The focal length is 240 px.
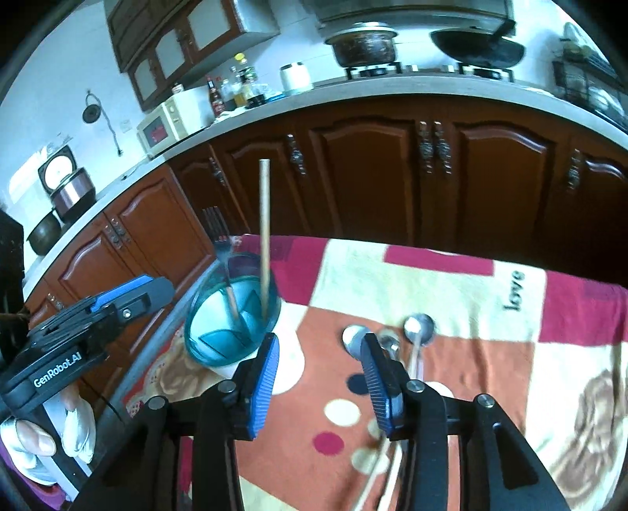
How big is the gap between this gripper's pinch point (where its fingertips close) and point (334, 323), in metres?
0.213

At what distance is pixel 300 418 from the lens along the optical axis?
0.836ft

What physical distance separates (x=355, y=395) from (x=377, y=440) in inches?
2.45

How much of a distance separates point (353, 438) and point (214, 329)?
0.668 feet

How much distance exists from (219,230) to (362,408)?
0.258 metres

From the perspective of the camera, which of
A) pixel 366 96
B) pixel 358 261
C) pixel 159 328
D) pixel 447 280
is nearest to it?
pixel 447 280

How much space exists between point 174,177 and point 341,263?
1145mm

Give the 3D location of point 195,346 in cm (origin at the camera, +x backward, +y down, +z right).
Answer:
(-23.3, 7.3, -13.1)

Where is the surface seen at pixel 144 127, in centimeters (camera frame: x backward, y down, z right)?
(-103.9, -98.0, -110.9)

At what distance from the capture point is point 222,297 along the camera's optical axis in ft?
0.930

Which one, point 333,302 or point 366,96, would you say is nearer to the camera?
point 333,302

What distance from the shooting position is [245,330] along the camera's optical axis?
0.896 ft

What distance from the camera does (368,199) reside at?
0.721 m

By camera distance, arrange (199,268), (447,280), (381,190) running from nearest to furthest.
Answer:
1. (447,280)
2. (381,190)
3. (199,268)

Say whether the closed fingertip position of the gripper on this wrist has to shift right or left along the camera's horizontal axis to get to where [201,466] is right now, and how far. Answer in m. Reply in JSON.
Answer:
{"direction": "left", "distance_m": 0.029}

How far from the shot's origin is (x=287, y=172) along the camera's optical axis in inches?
30.50

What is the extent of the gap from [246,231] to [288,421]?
3.270 feet

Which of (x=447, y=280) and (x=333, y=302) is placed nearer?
(x=447, y=280)

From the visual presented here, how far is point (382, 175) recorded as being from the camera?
2.093 feet

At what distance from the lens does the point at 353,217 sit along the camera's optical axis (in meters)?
0.802

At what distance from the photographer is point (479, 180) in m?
0.498

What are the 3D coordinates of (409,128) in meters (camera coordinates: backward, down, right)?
(-0.499, -0.383, 0.238)

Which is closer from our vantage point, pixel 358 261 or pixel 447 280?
pixel 447 280

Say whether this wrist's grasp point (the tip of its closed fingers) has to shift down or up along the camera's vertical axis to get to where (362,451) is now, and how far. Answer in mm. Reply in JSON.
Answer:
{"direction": "down", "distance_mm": 148}

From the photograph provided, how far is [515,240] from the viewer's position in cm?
54.9

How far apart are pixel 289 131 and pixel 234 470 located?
79.0 cm

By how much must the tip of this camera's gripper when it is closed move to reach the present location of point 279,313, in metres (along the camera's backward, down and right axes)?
(-0.093, -0.004, -0.035)
